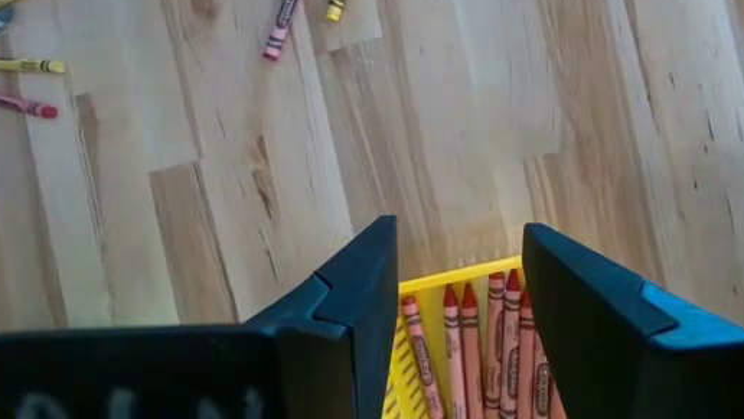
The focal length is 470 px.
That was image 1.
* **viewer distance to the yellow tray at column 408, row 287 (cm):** 21.7
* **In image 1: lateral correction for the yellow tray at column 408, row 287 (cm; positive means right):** -2.0
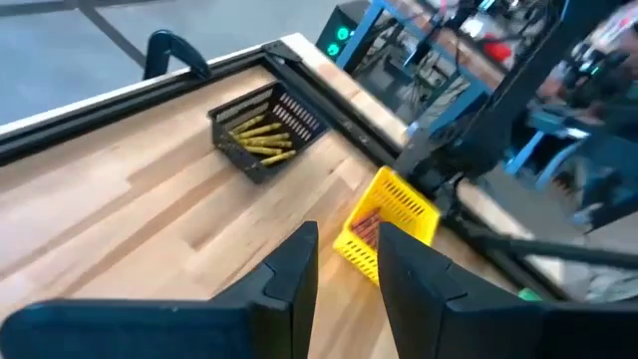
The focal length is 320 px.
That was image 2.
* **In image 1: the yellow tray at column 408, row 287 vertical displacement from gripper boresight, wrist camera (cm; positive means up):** -7.6
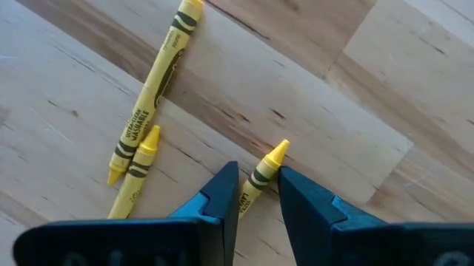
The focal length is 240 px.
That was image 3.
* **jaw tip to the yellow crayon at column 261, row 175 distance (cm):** 0.3
